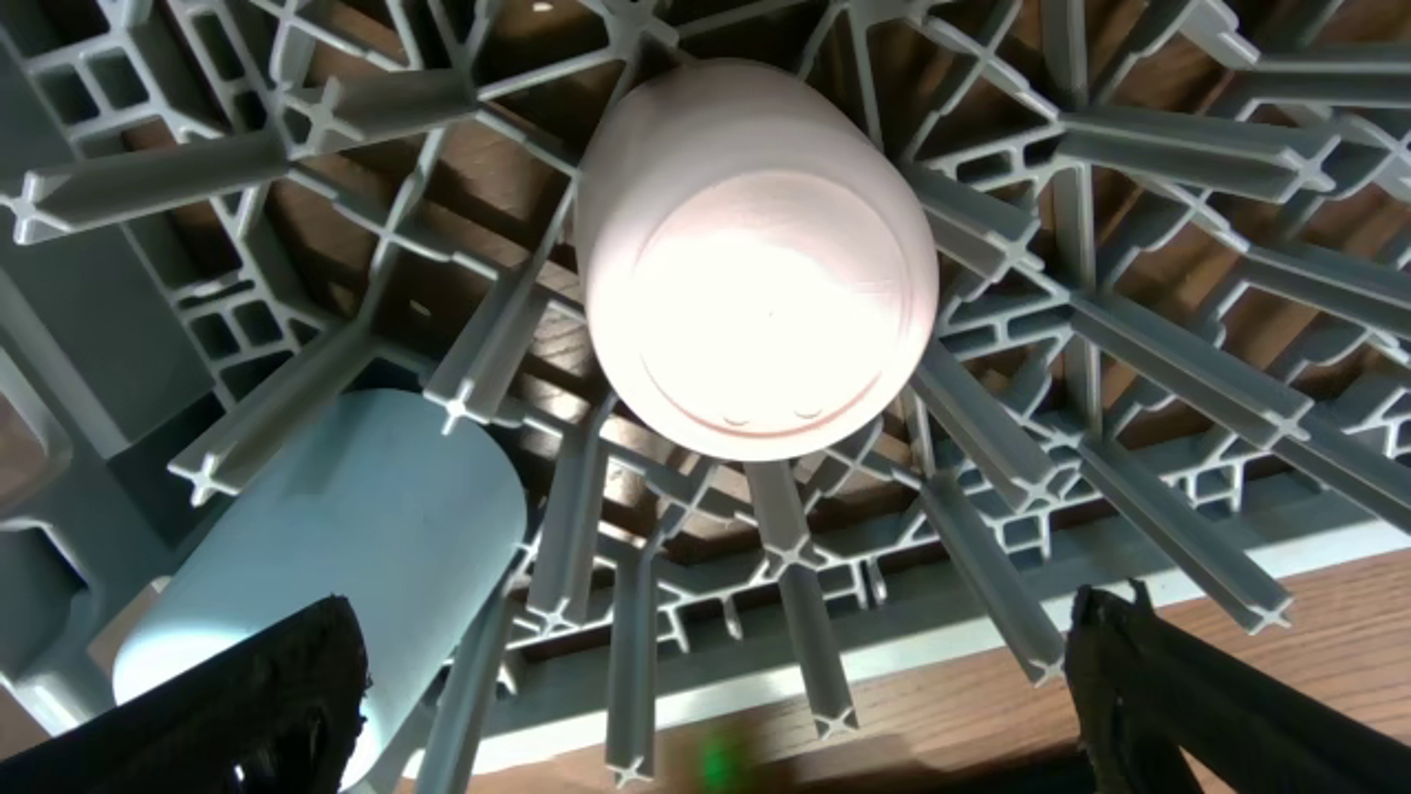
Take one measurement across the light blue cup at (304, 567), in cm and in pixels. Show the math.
True size ≈ 6.2 cm
Endpoints: (227, 511), (439, 667)
Size in pixels = √((439 − 227)² + (667 − 511)²) = 263 px
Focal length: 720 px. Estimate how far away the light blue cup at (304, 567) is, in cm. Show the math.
Depth = focal length × true size / size in pixels = 720 × 6.2 / 263 = 17.0 cm
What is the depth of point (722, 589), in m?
0.252
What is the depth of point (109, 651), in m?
0.160
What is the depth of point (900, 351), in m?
0.119
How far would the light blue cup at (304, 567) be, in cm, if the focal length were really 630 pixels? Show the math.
Depth = focal length × true size / size in pixels = 630 × 6.2 / 263 = 14.9 cm
